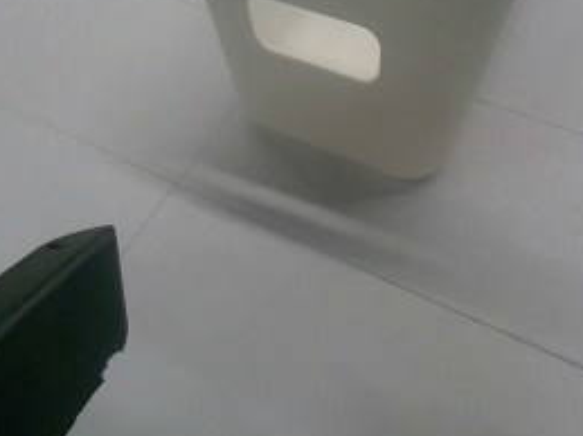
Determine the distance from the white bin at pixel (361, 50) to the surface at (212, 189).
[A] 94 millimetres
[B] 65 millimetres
[A]
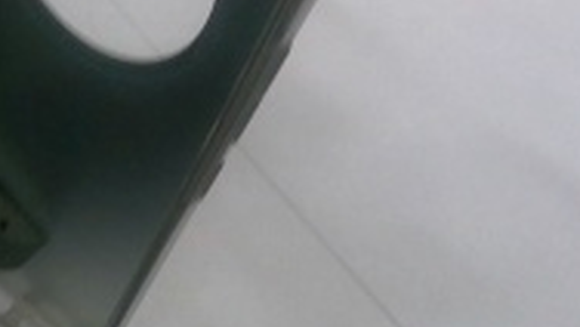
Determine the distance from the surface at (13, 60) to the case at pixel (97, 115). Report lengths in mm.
24 millimetres.
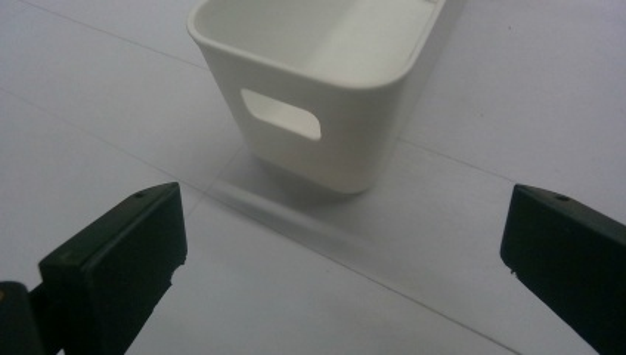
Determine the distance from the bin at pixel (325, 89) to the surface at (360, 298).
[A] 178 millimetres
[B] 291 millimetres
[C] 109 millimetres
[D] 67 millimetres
[C]
